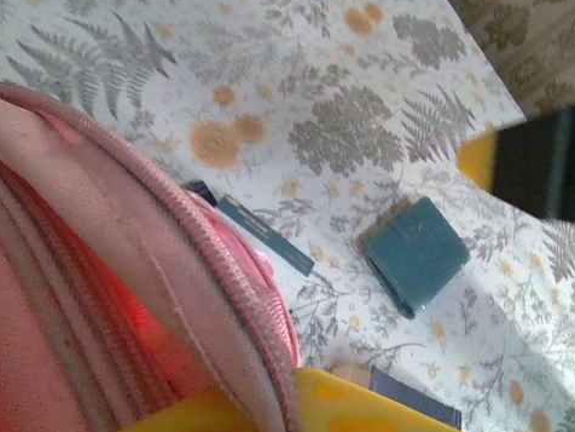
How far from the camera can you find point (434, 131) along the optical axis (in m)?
0.561

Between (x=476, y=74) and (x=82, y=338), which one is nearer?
(x=82, y=338)

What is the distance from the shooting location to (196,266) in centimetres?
7.7

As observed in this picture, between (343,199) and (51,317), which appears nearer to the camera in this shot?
(51,317)

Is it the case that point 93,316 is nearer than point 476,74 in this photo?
Yes

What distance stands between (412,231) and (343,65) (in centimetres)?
20.8

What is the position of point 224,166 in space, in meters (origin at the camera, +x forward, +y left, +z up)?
(0.405, 0.055, 0.043)

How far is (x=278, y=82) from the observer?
474 millimetres

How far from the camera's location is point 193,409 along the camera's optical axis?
74mm

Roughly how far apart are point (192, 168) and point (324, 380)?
1.066 feet

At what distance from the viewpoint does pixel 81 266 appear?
10.2 centimetres

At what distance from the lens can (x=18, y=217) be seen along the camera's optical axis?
103 millimetres

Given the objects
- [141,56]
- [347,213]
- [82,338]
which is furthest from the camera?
[347,213]

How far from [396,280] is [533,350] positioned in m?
0.195

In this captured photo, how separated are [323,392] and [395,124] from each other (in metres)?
0.487

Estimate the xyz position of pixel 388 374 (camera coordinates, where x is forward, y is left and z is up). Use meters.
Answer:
(0.401, -0.086, -0.135)

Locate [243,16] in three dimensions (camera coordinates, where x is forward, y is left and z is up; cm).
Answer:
(48.7, 4.6, 20.7)

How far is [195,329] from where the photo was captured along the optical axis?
74 mm

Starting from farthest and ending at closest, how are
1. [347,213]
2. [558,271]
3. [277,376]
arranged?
1. [558,271]
2. [347,213]
3. [277,376]

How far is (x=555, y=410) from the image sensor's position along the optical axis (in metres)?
0.476

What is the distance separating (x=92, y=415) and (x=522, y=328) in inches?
19.79

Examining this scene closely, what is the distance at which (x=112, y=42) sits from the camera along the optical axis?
40.1 centimetres
